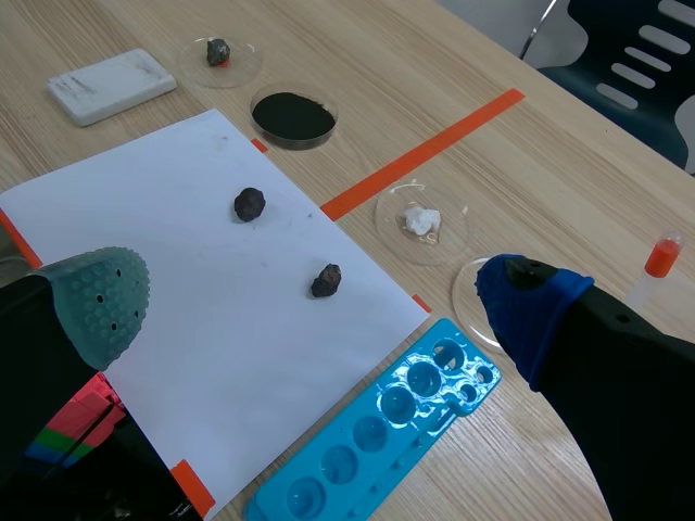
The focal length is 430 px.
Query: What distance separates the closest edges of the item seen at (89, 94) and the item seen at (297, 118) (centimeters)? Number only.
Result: 7.6
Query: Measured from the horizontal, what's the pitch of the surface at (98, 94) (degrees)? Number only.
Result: 0
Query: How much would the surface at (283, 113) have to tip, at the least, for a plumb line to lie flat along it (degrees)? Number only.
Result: 87
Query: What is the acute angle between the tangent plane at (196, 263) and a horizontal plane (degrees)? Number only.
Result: 0
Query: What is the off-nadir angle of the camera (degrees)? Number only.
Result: 32
